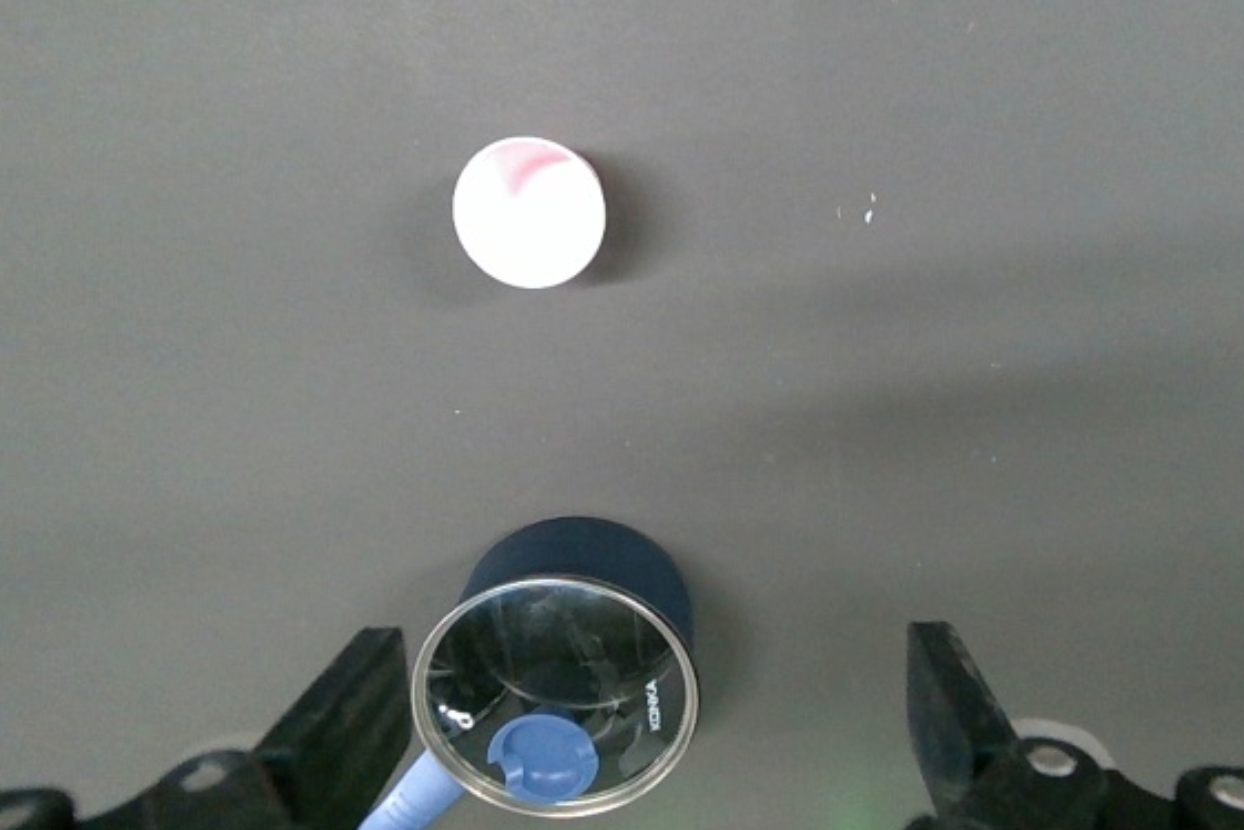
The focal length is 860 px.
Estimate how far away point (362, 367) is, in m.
0.536
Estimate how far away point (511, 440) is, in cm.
55.2
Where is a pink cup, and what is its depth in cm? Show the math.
Pixel: (528, 216)
Opposite edges: (453, 214), (606, 214)
Apparent size = 606 - 453 = 153 px
Physical size ≈ 7.7 cm
Distance = focal length * physical size / apparent size = 860 * 7.7 / 153 = 43.3 cm
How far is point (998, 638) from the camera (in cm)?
60.1
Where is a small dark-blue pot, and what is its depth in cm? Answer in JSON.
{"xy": [579, 624], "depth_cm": 52.6}
